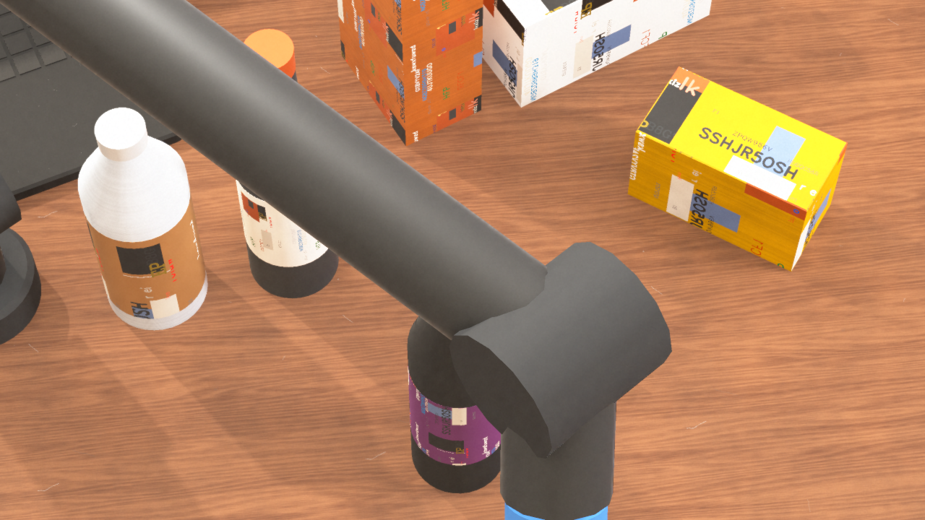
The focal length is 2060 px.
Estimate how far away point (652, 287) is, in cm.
137.9
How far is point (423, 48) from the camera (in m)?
1.357
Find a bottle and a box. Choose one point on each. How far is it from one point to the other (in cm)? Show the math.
Bottle: pixel (142, 224), depth ≈ 125.4 cm
Box: pixel (735, 167), depth ≈ 133.9 cm
Offset across the image ≈ 37.3 cm
Depth offset = 133.9 − 125.4 = 8.5 cm
Straight-line distance = √(offset across the image² + depth offset²) = √(37.3² + 8.5²) = 38.3 cm
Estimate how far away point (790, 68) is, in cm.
147.6
